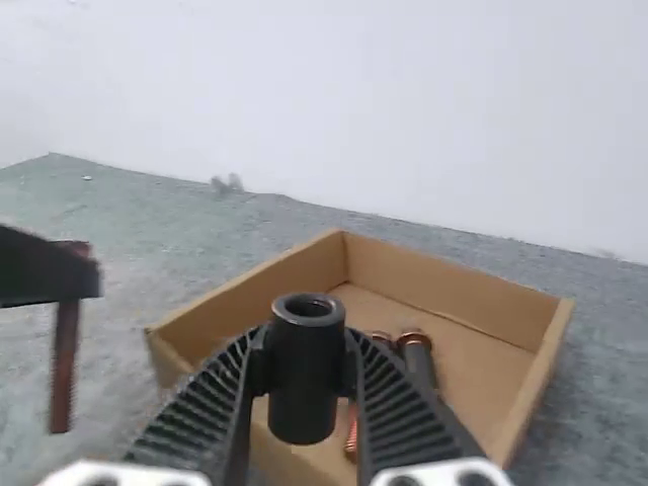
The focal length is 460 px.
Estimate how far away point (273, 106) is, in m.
0.439
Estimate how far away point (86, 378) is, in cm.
23.8
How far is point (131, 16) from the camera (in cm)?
47.0
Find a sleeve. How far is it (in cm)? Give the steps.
Pixel: (305, 385)
Endpoints: (304, 293), (304, 444)
Size in the image = 444 - 293 = 151 px
Physical size: about 3.7 cm
Depth = focal length * physical size / size in the image = 460 * 3.7 / 151 = 11.3 cm
